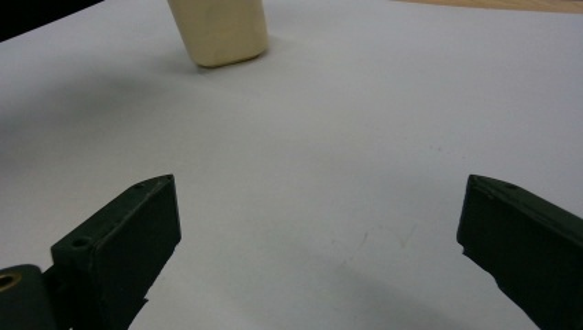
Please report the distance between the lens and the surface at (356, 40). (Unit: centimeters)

30.6 cm

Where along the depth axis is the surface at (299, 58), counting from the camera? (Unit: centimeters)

29.5 cm

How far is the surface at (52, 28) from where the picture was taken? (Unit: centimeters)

47.6 cm

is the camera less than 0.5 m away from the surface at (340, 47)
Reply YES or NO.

YES

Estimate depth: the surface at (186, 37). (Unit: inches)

10.9 in

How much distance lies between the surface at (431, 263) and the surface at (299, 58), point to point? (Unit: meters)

0.224 m

